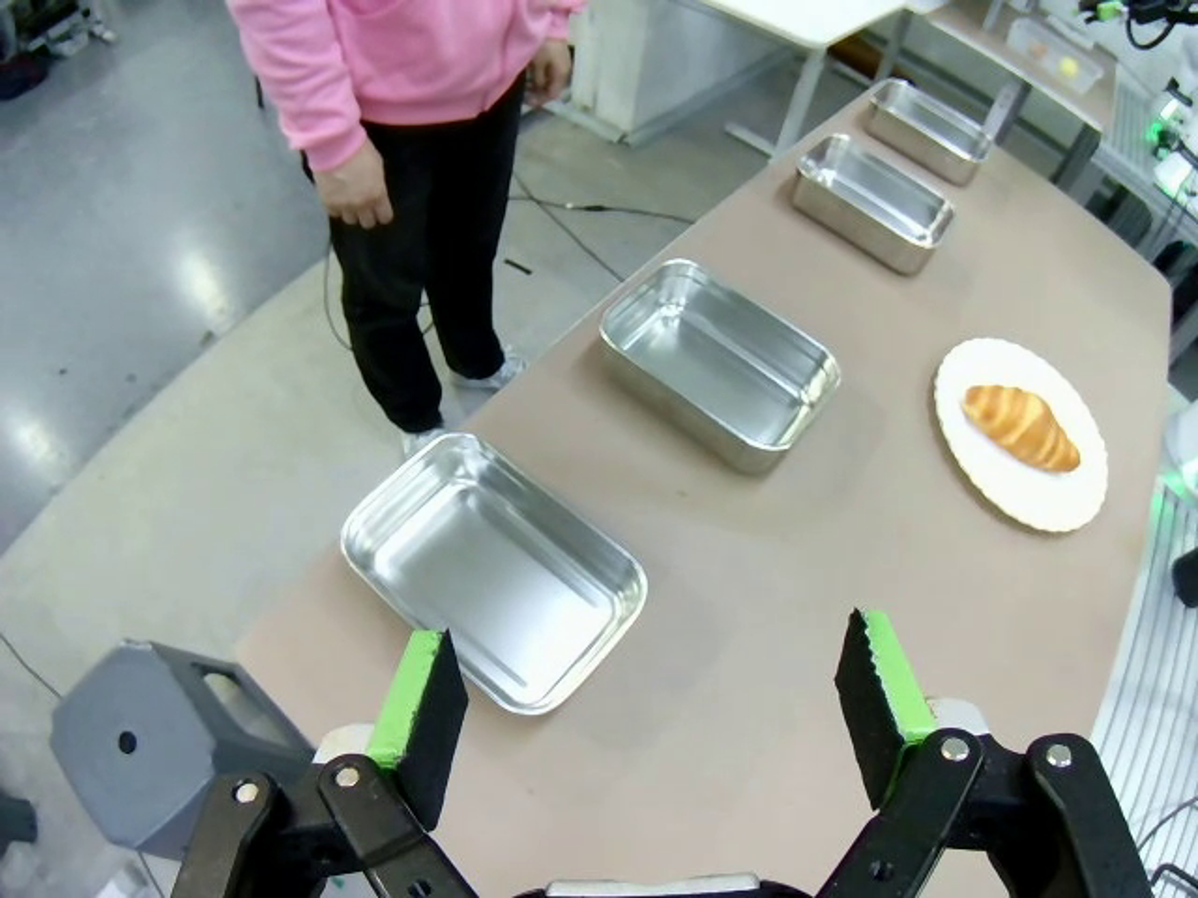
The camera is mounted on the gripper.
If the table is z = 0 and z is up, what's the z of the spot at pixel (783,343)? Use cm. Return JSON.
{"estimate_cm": 3.8}
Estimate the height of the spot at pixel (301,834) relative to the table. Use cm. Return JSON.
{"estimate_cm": 35.8}
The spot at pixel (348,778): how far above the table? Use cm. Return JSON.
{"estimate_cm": 35.7}
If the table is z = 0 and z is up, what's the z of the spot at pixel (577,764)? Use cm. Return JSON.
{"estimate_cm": 0.0}
